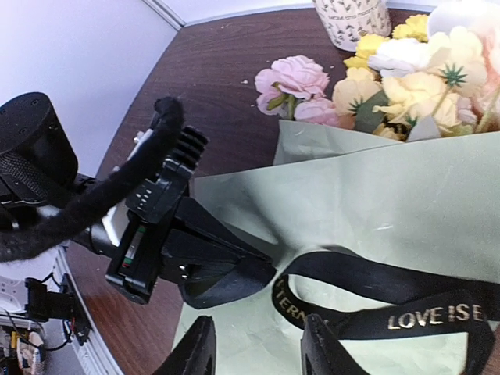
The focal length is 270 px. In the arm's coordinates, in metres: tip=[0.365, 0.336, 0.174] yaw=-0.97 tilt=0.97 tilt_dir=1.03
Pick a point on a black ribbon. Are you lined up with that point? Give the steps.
Black ribbon: pixel (434, 304)
Going straight down, the gripper lands at: (334, 311)
Gap right in the picture ≈ 0.072 m
Gap up in the picture ≈ -0.002 m
Picture right, in the arm's axes = (cos(yaw), sin(yaw)) = (cos(-0.97), sin(-0.97)) = (0.565, -0.825)
Picture up, in the arm's axes = (-sin(yaw), cos(yaw)) = (0.825, 0.565)
Move = gap right × picture right + gap up × picture up = 0.072 × (0.565, -0.825) + (-0.002) × (0.825, 0.565) = (0.039, -0.061) m
Goal = tip + move = (0.365, 0.336) + (0.039, -0.061) = (0.404, 0.275) m
Length of the move = √(0.039² + (-0.061)²) = 0.072 m
Lined up (within 0.02 m)? 0.072 ≥ 0.02, so no
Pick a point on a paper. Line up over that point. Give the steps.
Paper: pixel (416, 206)
Going straight down, the gripper lands at: (334, 311)
Gap right in the picture ≈ 0.069 m
Gap up in the picture ≈ 0.060 m
Picture right, in the arm's axes = (cos(yaw), sin(yaw)) = (cos(-0.97), sin(-0.97)) = (0.565, -0.825)
Picture up, in the arm's axes = (-sin(yaw), cos(yaw)) = (0.825, 0.565)
Move = gap right × picture right + gap up × picture up = 0.069 × (0.565, -0.825) + 0.060 × (0.825, 0.565) = (0.088, -0.023) m
Goal = tip + move = (0.365, 0.336) + (0.088, -0.023) = (0.453, 0.313) m
Length of the move = √(0.088² + (-0.023)²) = 0.091 m
Lined up before the move (within 0.02 m)? 0.091 ≥ 0.02, so no
